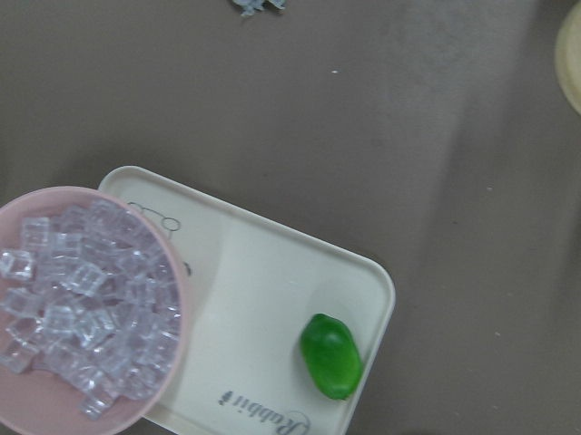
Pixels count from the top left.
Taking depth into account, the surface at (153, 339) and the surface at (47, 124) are 0.27m apart.
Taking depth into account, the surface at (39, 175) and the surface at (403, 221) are 0.38m apart.
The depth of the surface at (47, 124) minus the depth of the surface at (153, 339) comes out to 0.10m.
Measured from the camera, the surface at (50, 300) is 0.37m away.
